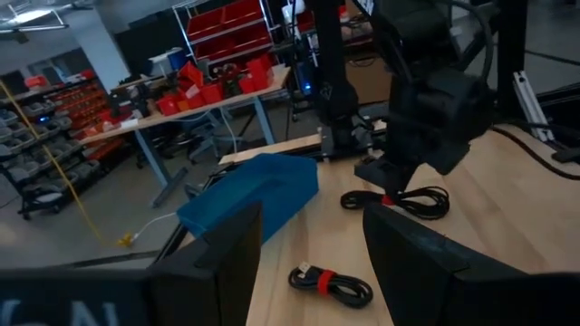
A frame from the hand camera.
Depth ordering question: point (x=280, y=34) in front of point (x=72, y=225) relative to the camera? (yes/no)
no
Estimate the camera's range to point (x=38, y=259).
8.8ft
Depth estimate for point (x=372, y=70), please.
7.4ft
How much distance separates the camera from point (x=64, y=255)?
8.5ft
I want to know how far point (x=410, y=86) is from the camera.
1.2ft
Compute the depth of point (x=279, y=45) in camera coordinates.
11.6ft
